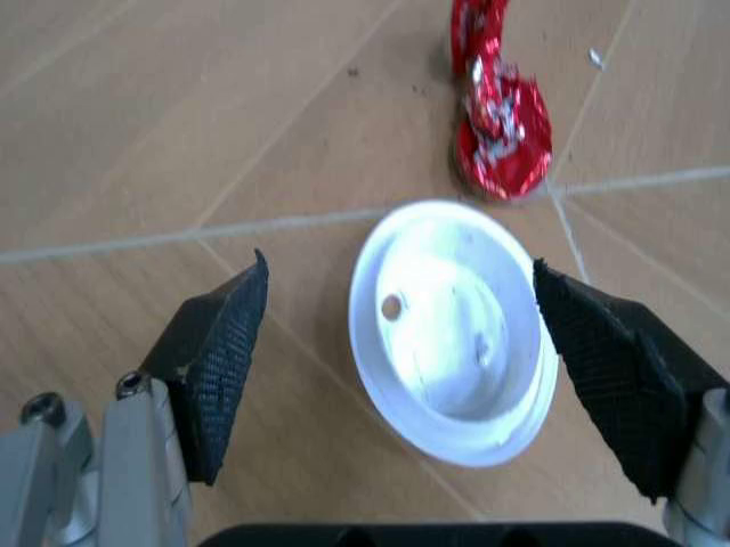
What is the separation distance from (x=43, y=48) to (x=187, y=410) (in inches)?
11.16

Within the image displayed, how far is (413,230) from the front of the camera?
0.621 feet

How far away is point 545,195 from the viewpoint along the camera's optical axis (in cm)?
23.2

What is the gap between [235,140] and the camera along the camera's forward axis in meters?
0.230

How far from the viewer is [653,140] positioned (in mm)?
256

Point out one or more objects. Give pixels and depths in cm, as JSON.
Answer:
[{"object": "red wrapper", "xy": [496, 108], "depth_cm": 21.8}, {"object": "white round lid", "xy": [453, 331], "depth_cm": 18.9}]

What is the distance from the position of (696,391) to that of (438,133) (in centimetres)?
19.3

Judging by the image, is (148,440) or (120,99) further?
(120,99)

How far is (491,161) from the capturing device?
0.217 metres

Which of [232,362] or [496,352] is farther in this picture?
[496,352]

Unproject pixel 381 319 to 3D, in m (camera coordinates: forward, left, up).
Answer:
(0.180, -0.009, -0.016)

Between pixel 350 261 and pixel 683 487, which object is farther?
pixel 350 261

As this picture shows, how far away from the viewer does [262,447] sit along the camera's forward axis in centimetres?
16.9

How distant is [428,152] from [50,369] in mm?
224

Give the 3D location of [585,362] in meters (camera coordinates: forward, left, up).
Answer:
(0.102, -0.063, -0.018)

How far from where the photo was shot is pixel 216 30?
0.867 ft

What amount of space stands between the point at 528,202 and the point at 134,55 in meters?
0.276

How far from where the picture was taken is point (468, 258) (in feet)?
0.635
